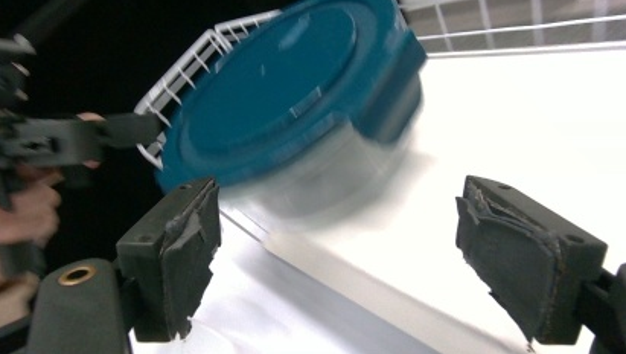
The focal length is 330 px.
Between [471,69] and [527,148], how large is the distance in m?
0.167

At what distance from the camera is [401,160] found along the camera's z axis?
434 mm

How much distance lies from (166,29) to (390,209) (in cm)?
101.8

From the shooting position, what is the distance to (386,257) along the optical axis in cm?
36.3

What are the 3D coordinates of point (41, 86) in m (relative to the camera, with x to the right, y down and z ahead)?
(-0.744, -0.249, 0.894)

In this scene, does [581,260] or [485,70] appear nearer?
[581,260]

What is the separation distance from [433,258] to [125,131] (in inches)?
11.78

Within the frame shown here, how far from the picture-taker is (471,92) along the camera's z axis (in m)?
0.447

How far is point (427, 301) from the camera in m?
0.315

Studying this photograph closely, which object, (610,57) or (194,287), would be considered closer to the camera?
(194,287)

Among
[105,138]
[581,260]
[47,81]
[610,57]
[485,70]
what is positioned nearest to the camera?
[581,260]

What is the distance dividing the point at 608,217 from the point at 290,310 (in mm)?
333

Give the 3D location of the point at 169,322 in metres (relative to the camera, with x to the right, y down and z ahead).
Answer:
(-0.031, 0.032, 0.072)

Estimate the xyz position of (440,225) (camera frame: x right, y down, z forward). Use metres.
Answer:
(0.135, 0.051, 0.351)

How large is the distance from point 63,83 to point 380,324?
1.053 m

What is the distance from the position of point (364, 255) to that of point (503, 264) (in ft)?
1.000

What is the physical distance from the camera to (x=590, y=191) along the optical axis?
306 mm

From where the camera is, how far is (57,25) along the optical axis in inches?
34.40

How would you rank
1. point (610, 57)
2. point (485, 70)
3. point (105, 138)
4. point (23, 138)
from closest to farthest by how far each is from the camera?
point (23, 138) < point (105, 138) < point (610, 57) < point (485, 70)

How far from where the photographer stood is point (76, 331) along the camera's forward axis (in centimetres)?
5.2

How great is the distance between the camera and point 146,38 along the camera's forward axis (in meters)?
1.033

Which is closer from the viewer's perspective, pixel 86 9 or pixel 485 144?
pixel 485 144

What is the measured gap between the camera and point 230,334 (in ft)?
1.404
